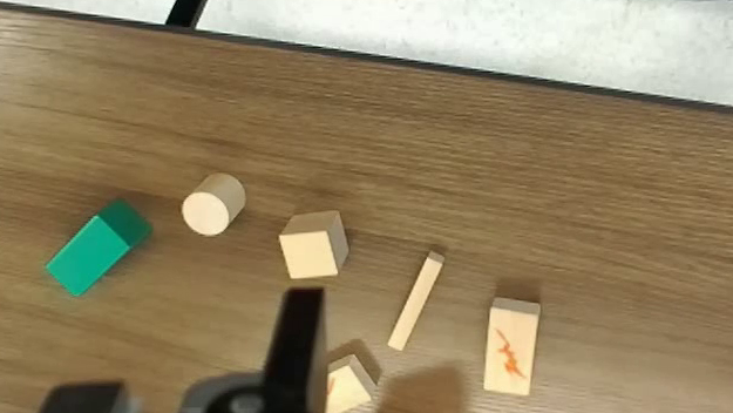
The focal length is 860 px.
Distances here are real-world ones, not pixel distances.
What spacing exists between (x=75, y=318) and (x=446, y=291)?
0.27 metres

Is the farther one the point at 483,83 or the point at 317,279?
the point at 317,279

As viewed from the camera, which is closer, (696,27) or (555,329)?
(555,329)

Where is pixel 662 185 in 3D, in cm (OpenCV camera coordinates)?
(16.3, -1.1, 46.6)

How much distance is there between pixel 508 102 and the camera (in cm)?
46.9

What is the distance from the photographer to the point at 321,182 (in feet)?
1.71

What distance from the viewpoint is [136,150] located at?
54.4 centimetres

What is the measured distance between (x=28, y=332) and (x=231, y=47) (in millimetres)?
276

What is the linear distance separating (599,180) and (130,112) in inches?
11.11

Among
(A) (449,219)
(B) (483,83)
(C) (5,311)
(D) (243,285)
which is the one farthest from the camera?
(C) (5,311)

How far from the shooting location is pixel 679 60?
101.9 centimetres

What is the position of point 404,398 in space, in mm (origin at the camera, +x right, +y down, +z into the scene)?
(26, 129, 577)

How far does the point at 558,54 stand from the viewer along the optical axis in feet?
3.46

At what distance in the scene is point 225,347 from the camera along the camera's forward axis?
0.59 metres

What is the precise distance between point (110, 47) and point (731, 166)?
35.8 cm

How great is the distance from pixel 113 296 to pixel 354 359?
0.17 meters

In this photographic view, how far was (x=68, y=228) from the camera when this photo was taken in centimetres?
58.3

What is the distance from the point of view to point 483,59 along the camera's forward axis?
3.547 feet

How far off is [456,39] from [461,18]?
0.03 meters

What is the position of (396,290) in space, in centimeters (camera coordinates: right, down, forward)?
(2.0, 5.3, 54.2)

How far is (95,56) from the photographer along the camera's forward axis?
52.3 centimetres

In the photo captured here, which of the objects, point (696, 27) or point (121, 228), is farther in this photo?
point (696, 27)

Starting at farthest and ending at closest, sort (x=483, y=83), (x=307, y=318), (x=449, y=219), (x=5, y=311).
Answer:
1. (x=5, y=311)
2. (x=449, y=219)
3. (x=483, y=83)
4. (x=307, y=318)
